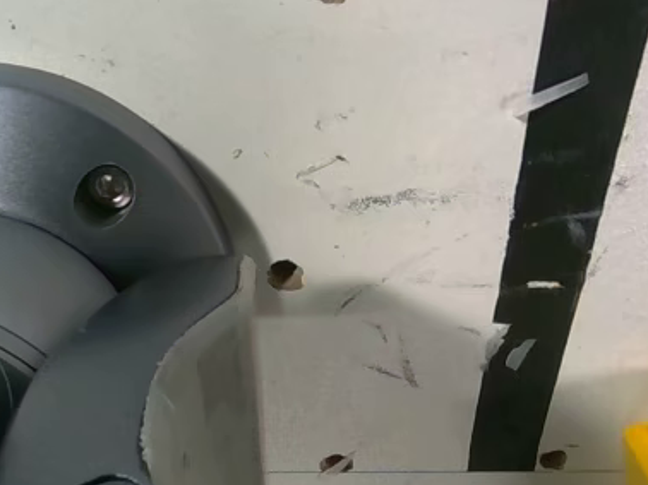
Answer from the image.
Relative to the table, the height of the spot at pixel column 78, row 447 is 0.089 m.
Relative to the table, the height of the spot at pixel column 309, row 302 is 0.000 m.
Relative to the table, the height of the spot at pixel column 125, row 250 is 0.019 m.
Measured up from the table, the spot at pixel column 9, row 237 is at 0.029 m.
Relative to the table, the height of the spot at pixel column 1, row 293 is 0.046 m.
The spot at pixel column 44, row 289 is 0.040 m above the table.
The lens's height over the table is 0.141 m.
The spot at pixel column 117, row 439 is 0.088 m above the table.
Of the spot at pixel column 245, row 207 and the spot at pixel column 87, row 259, the spot at pixel column 87, row 259 is higher.
